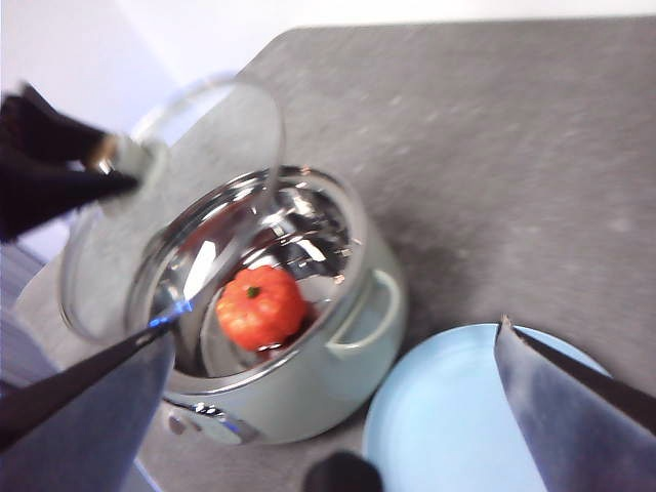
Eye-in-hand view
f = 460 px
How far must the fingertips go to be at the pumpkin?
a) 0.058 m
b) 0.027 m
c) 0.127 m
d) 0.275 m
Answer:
d
